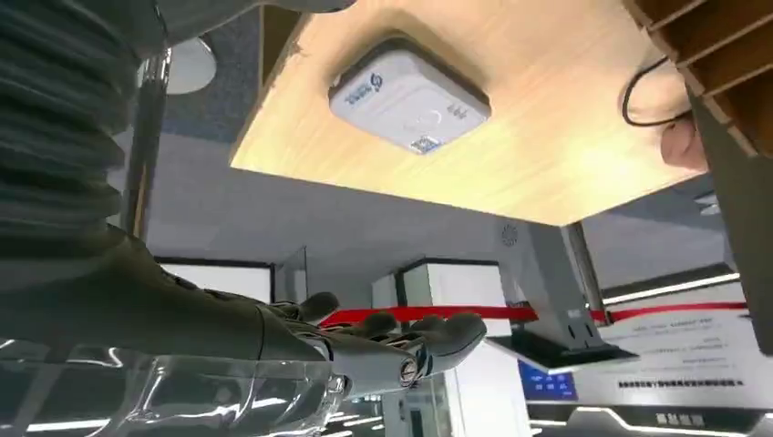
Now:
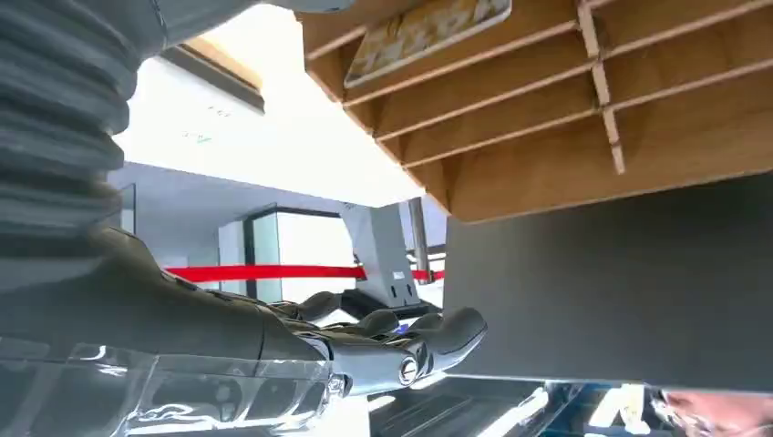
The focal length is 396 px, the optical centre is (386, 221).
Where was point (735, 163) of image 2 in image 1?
out of view
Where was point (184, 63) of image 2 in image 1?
[436, 63]
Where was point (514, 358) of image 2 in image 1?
out of view
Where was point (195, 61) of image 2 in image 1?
[442, 62]
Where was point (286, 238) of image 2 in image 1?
[438, 286]
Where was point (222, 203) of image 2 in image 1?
[377, 257]
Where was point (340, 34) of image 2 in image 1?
out of view
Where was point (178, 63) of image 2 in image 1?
[433, 62]
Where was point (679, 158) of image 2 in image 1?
out of view
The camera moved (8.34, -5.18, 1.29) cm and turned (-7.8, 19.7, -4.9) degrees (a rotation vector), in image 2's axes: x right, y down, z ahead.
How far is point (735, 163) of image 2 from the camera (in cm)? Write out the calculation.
In image 1: out of view, so can't triangulate
Depth by eye ≈ 18.1 cm
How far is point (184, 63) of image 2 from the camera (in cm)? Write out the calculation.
In image 1: (436, 63)
Lens distortion: small
Without the rotation = (436, 63) rotated by (7.8, -19.7, 4.9) degrees = (314, -7)
Disparity in x = 314 - 184 = 130 px
Pixels from centre = 314 - 386 = -72 px
Depth = (focal length * move right - pixels from centre * move ahead) / disparity = (396 * 8.34 - (-72) * 1.29) / 130 = (3302.64 - (-92.88)) / 130 = 3395.52 / 130 = 26.1 cm
